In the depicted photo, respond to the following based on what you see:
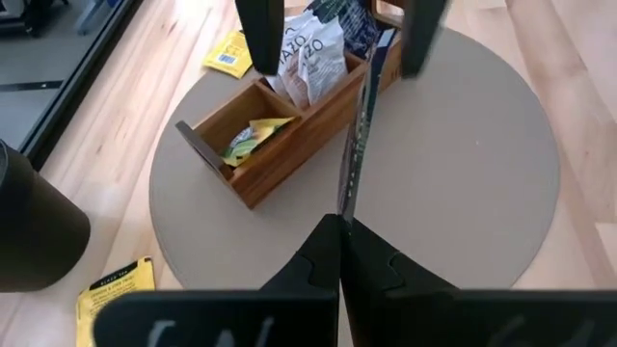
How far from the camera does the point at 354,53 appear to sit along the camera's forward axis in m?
0.298

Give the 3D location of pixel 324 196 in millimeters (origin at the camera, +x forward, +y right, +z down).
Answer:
(274, 12, 17)

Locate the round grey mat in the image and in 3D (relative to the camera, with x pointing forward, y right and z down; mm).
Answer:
(463, 183), at (258, 126, 6)

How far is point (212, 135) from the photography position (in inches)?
11.31

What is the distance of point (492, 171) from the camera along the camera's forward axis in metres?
0.260

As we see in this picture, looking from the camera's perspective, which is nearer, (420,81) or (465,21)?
(420,81)

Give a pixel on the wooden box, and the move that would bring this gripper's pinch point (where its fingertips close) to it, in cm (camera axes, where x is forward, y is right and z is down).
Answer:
(280,130), offset (14.4, -3.5, -5.6)

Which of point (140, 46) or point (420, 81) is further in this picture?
point (140, 46)

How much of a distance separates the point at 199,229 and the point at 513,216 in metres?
0.259

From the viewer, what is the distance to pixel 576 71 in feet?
0.976

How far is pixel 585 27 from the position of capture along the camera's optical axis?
1.061 feet

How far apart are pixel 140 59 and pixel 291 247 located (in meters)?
0.356

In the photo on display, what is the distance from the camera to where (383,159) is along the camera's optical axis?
0.282 metres

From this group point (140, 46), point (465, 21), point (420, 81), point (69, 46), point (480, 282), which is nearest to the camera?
point (480, 282)

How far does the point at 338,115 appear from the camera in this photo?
288mm

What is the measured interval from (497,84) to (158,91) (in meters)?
0.382

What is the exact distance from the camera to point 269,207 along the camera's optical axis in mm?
276

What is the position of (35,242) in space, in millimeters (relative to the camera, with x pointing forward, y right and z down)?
(238, -212, 51)

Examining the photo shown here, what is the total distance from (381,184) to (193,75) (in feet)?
0.903
